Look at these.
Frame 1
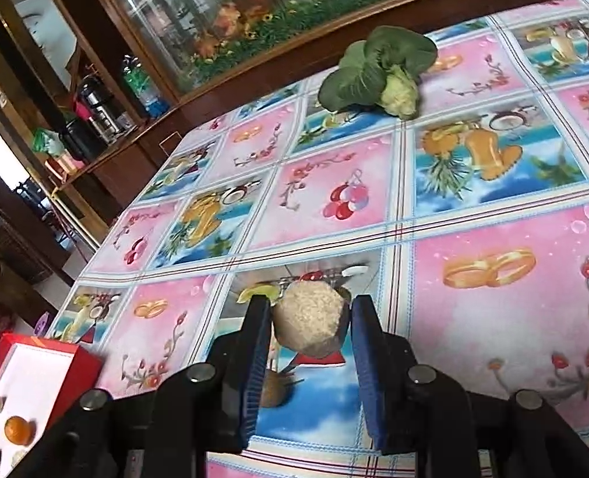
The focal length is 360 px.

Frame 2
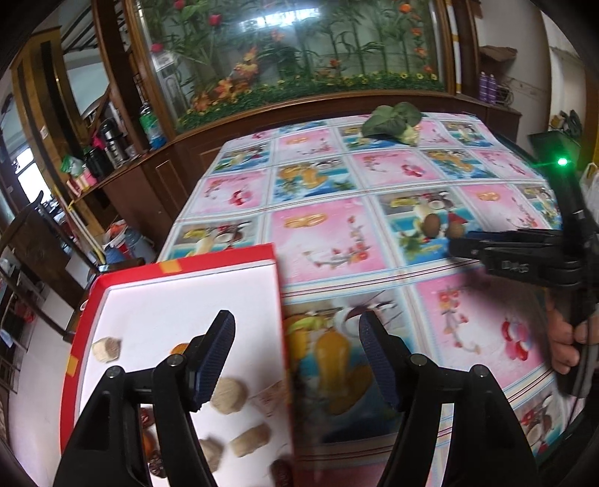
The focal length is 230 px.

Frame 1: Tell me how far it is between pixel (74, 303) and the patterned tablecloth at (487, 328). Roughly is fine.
Roughly 46cm in a straight line.

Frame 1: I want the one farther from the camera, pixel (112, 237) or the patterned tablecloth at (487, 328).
Pixel (112, 237) is the more distant one.

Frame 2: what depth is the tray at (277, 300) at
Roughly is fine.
Maybe 21cm.

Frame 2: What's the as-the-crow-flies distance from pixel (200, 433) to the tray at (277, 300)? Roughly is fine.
Estimated: 14cm.

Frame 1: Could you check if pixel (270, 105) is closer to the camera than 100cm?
Yes.

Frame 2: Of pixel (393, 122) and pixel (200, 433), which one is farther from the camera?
Looks like pixel (393, 122).

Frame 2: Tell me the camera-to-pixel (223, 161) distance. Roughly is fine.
It's 49cm away.

